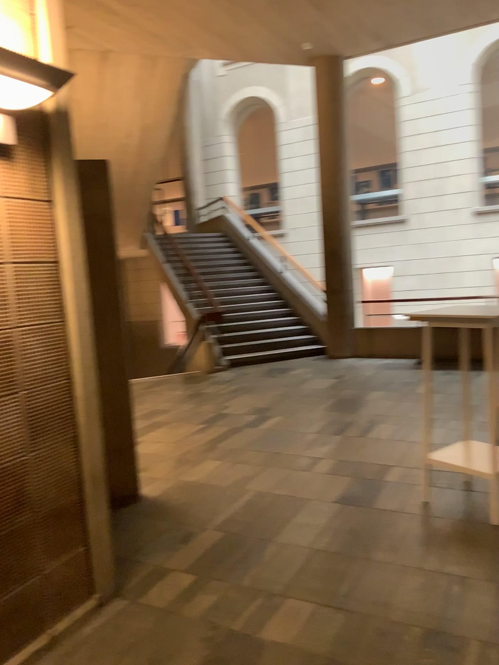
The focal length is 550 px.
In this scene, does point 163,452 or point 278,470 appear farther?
point 163,452

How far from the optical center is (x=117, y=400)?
3678 mm

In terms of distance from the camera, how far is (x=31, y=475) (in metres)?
2.21

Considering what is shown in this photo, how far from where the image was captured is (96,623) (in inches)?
94.3

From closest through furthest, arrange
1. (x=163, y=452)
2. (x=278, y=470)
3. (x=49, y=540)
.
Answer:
1. (x=49, y=540)
2. (x=278, y=470)
3. (x=163, y=452)

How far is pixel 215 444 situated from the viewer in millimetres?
4824

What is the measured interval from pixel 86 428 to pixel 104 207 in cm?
167

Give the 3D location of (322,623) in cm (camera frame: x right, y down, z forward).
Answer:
(30, 122, 229)

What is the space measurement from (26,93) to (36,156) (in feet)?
1.12

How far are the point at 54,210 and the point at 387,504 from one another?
2.53 meters

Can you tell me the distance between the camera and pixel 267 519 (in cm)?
330

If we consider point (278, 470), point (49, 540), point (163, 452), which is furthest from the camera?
point (163, 452)

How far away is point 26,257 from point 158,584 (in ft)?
5.41

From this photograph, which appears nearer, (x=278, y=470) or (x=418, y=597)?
(x=418, y=597)

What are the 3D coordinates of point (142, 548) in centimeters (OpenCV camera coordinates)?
(-59, 119, 303)

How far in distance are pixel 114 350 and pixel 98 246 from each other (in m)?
0.69

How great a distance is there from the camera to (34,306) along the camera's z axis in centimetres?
224

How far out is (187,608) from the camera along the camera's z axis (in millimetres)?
2463

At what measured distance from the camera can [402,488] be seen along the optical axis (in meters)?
3.62

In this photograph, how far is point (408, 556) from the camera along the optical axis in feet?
9.12

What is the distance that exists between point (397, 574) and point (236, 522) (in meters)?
1.02

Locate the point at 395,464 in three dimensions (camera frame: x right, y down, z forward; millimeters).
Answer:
(1056, 983, 4035)
